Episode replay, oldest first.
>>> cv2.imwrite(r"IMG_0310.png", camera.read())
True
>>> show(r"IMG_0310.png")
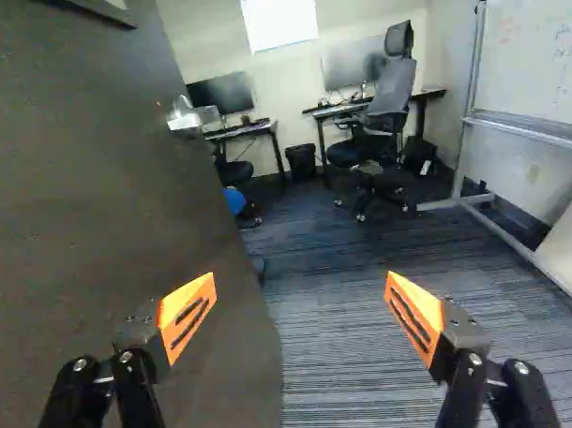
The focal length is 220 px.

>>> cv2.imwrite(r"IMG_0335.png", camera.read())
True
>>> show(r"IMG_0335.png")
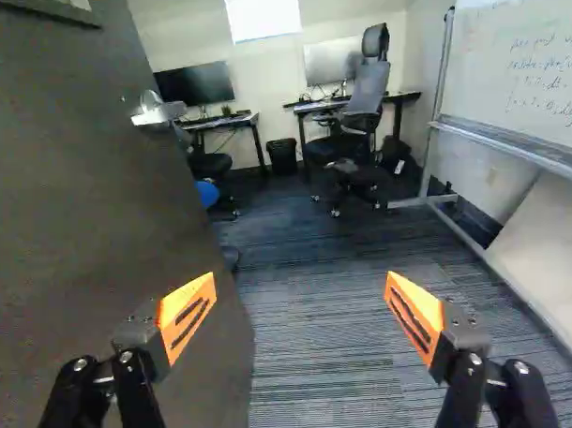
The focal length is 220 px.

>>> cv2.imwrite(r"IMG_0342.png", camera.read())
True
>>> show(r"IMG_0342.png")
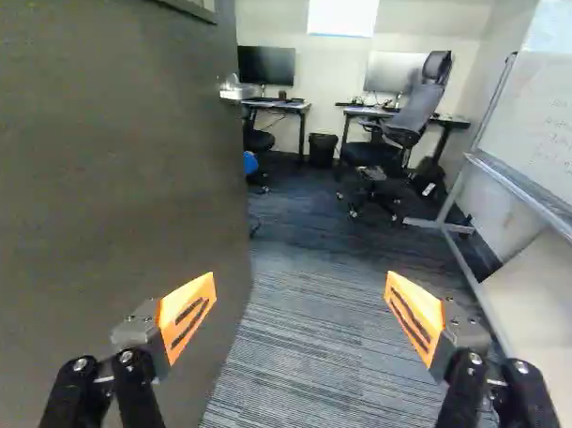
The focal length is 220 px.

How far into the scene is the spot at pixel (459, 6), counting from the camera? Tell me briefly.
Close to 7ft.
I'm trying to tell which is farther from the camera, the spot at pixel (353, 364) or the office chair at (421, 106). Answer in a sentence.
I'd go with the office chair at (421, 106).
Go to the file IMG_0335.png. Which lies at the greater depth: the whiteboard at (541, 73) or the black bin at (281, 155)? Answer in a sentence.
The black bin is further away.
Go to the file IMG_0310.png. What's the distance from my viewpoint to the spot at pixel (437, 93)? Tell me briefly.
7ft, roughly.
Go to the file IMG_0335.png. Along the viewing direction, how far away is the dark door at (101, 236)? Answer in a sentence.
The dark door at (101, 236) sits about 1ft away.
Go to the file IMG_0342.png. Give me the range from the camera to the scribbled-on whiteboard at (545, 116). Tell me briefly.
About 3ft from the camera.
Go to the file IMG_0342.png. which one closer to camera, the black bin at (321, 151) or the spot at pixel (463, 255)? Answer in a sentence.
The nearer one is the spot at pixel (463, 255).
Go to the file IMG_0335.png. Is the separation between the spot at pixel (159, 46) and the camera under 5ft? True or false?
false
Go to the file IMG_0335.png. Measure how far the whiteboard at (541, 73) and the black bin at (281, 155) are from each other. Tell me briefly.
approx 7ft
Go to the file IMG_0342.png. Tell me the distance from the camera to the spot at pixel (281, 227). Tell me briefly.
Approximately 6ft.
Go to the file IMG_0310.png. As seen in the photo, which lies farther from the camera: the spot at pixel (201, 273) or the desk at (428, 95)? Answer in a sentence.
My answer is the desk at (428, 95).
